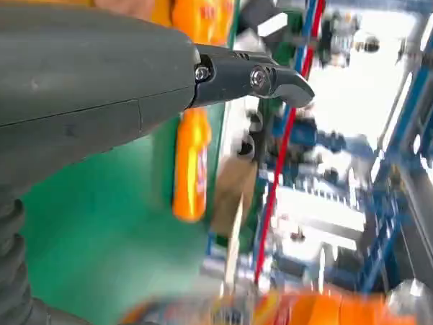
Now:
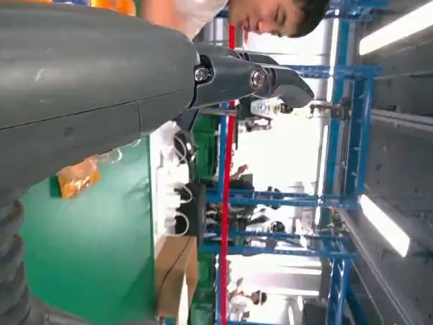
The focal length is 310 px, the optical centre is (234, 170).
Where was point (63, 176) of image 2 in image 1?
hidden
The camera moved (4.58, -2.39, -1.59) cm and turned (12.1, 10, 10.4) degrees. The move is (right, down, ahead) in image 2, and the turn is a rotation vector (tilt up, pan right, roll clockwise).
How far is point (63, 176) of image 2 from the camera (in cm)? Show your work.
Same point in image 1: hidden, so can't triangulate
Depth by eye ~ 50.1 cm
